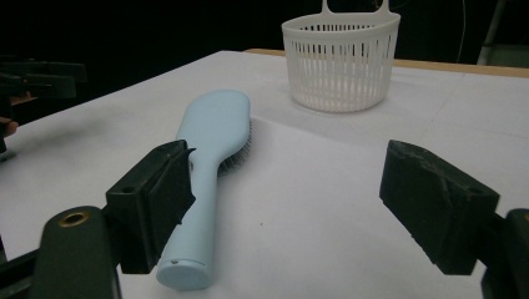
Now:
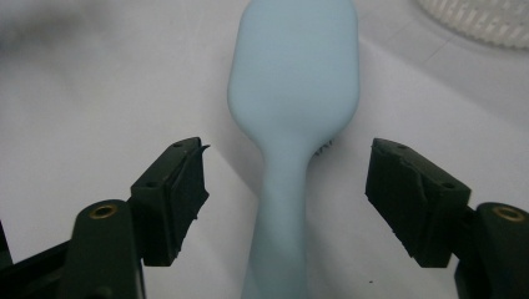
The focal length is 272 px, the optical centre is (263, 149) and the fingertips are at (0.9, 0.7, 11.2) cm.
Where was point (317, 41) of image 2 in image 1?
[225, 111]
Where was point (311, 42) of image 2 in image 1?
[222, 111]
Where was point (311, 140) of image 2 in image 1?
[219, 151]
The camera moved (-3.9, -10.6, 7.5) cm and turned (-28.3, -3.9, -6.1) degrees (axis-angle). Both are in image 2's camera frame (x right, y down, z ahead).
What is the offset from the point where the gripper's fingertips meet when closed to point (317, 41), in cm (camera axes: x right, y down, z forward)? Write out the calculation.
Match in image 1: (225, 111)
Lens distortion: small
Corrected for the turn = (225, 111) rotated by (28.3, 3.9, 6.1) degrees = (251, -53)
Disparity in y = -53 - 41 = -94 px
Pixels from centre = -53 - 149 = -202 px
Depth = (focal length * move down - pixels from centre * move ahead) / disparity = (272 * (-10.6) - (-202) * 7.5) / (-94) = (-2883.2 - (-1515)) / (-94) = -1368.2 / (-94) = 14.6 cm
Right of the camera = (x - centre x) * depth / focal length = (317 - 263) * 14.6 / 272 = 2.9 cm
Down from the camera = (y - centre y) * depth / focal length = (41 - 149) * 14.6 / 272 = -5.8 cm
Offset = (right, down, depth) - fingertips = (2.9, -5.8, 14.6) - (0.9, 0.7, 11.2) = (2.0, -6.5, 3.4) cm
If I closed now, would that point be between the fingertips? no
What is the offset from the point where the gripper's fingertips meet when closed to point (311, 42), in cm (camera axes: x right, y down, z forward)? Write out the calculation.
Match in image 1: (222, 111)
Lens distortion: small
Corrected for the turn = (222, 111) rotated by (28.3, 3.9, 6.1) degrees = (247, -54)
Disparity in y = -54 - 42 = -96 px
Pixels from centre = -54 - 149 = -203 px
Depth = (focal length * move down - pixels from centre * move ahead) / disparity = (272 * (-10.6) - (-203) * 7.5) / (-96) = (-2883.2 - (-1522.5)) / (-96) = -1360.7 / (-96) = 14.2 cm
Right of the camera = (x - centre x) * depth / focal length = (311 - 263) * 14.2 / 272 = 2.5 cm
Down from the camera = (y - centre y) * depth / focal length = (42 - 149) * 14.2 / 272 = -5.6 cm
Offset = (right, down, depth) - fingertips = (2.5, -5.6, 14.2) - (0.9, 0.7, 11.2) = (1.6, -6.3, 3.0) cm
If I closed now, would that point be between the fingertips? no
